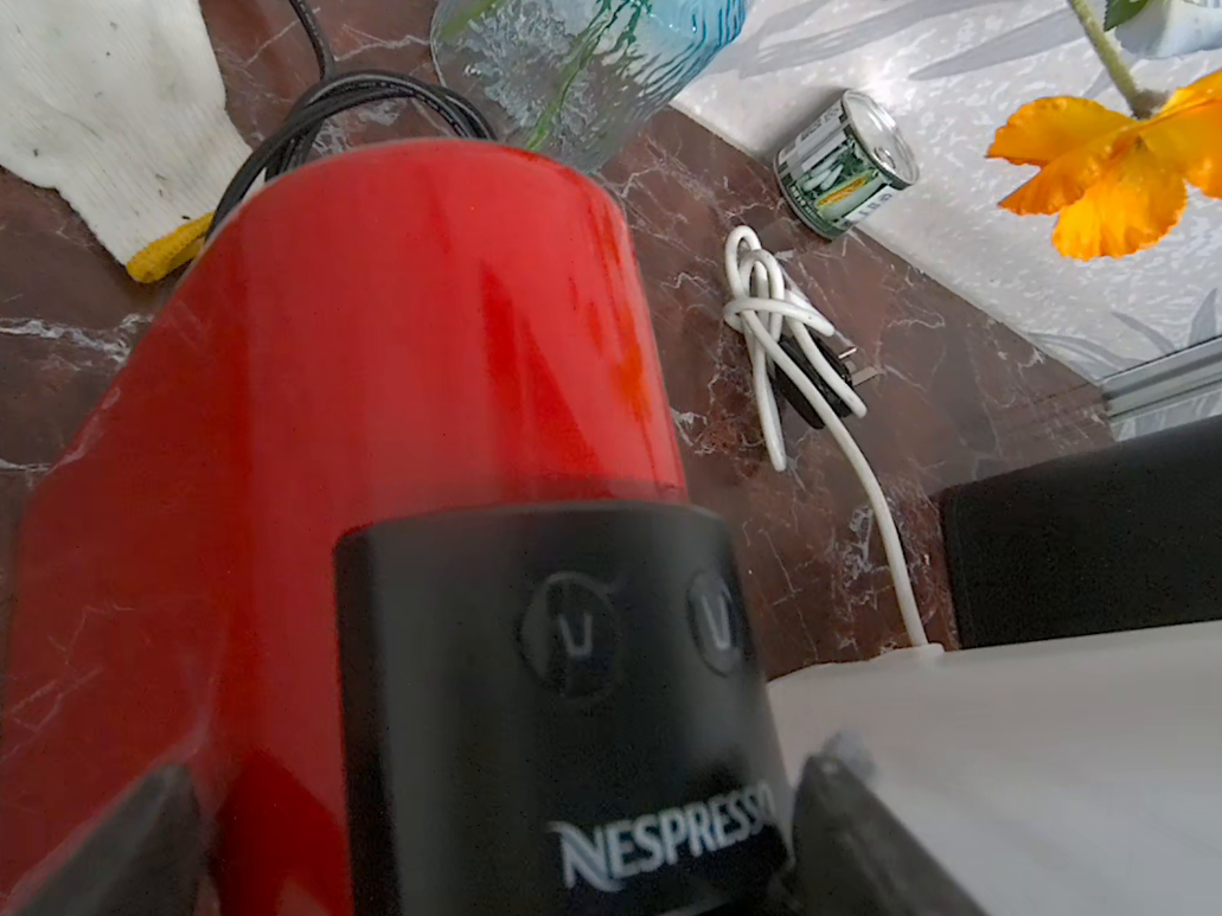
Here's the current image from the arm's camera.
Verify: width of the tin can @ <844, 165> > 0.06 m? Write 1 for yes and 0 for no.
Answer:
1
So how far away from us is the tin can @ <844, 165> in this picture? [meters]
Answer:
0.537 m.
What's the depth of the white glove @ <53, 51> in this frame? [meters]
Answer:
0.296 m.
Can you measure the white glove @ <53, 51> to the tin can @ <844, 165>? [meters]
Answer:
0.466 m.
